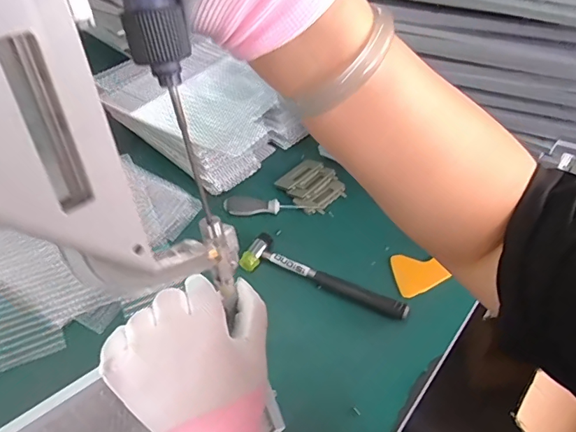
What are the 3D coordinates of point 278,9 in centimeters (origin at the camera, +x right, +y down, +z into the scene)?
(-0.4, -9.4, 21.5)

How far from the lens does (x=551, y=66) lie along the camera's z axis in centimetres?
47.5

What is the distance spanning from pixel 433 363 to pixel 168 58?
48.7 centimetres

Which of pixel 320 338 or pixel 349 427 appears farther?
pixel 320 338

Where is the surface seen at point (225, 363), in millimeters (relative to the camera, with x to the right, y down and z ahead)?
(-43, 102, 327)

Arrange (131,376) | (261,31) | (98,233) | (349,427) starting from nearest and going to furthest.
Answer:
(98,233)
(261,31)
(131,376)
(349,427)

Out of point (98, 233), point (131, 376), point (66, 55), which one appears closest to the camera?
point (66, 55)

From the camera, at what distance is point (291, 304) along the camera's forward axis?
25.01 inches

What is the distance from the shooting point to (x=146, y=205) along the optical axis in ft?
2.431

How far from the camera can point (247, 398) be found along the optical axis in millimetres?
344

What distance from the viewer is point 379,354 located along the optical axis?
0.588m

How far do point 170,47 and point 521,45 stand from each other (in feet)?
1.312

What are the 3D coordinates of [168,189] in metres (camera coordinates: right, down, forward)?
(-0.194, -0.042, 0.770)

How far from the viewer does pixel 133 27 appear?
8.27 inches

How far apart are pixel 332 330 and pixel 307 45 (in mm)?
450

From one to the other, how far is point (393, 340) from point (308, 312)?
0.381 ft

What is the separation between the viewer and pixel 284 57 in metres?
0.238

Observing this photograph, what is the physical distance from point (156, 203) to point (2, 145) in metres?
0.595

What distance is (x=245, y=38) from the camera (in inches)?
8.94

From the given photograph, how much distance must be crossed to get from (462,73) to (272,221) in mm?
360

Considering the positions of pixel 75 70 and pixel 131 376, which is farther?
pixel 131 376

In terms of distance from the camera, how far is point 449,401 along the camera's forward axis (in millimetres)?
1015

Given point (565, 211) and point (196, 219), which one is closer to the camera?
point (565, 211)
